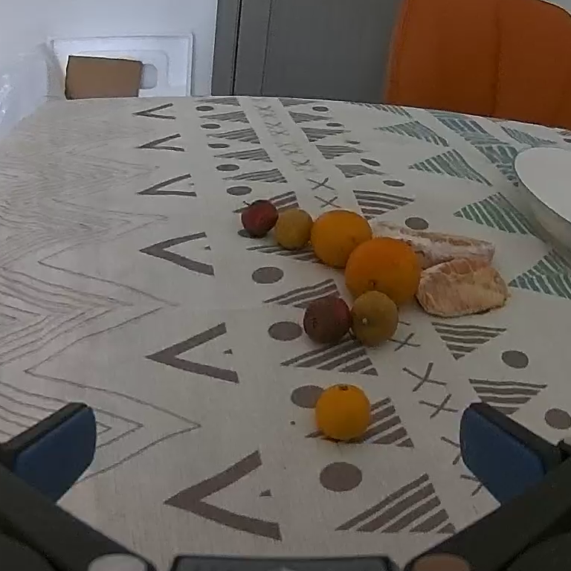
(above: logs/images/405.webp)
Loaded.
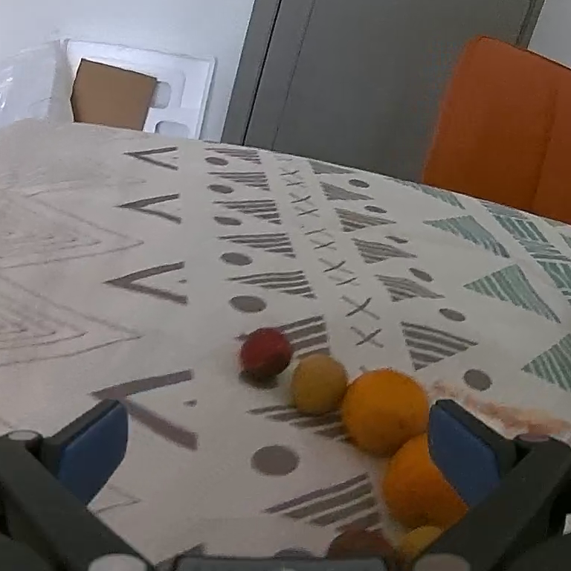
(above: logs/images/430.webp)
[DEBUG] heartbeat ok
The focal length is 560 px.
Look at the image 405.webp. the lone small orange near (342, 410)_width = 2.5cm
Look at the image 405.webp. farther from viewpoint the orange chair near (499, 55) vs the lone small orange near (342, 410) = the orange chair
